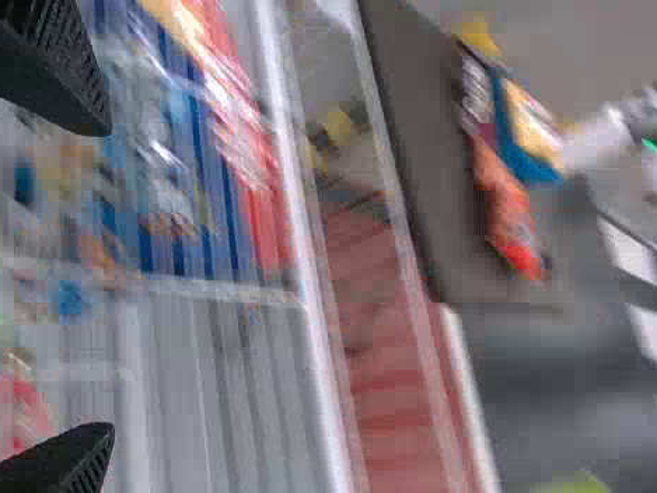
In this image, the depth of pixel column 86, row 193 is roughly 0.44 m.
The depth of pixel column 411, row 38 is 1.30 m.
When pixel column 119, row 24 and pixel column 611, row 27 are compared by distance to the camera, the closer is pixel column 119, row 24.
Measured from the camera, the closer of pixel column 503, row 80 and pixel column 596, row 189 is pixel column 503, row 80.
